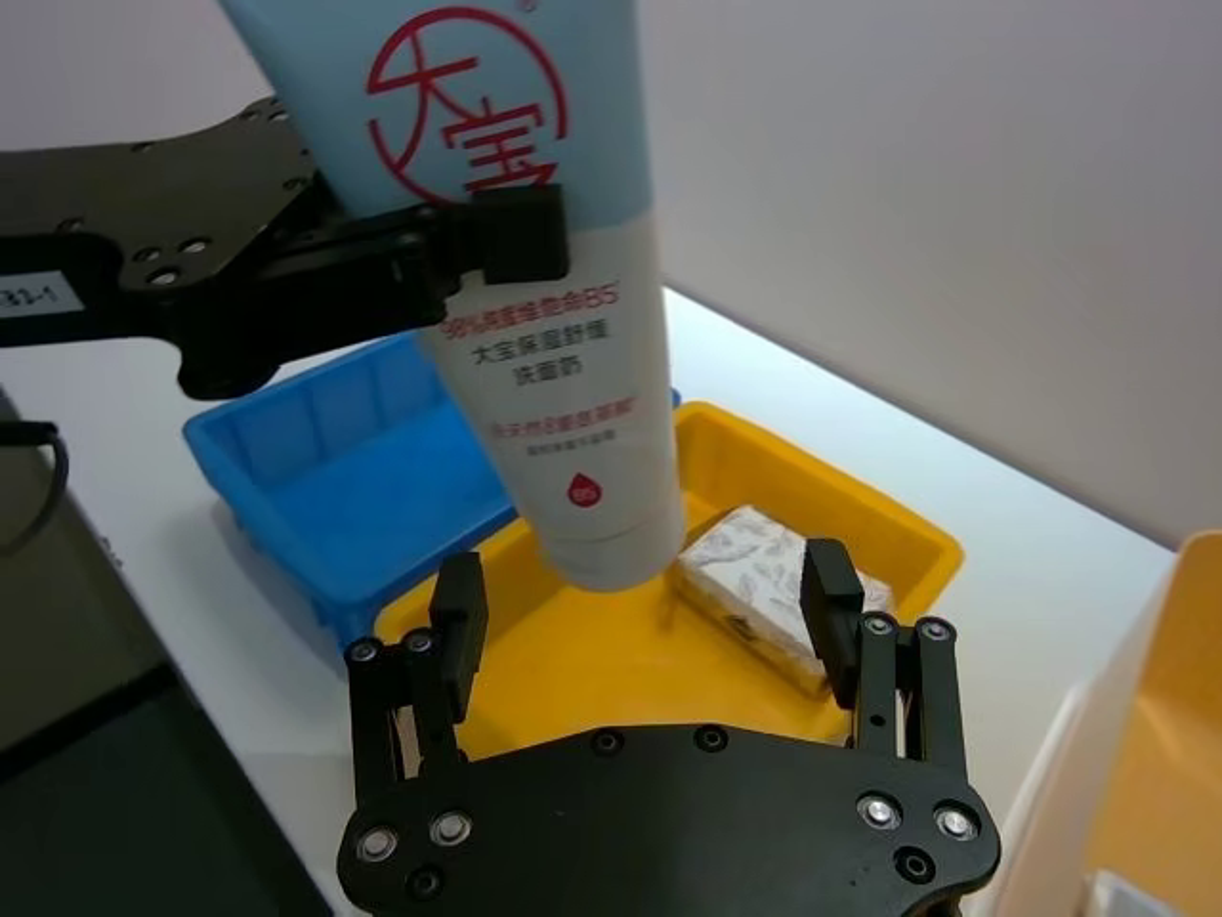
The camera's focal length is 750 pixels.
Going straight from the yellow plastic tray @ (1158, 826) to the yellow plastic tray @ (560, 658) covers 28.7 cm.
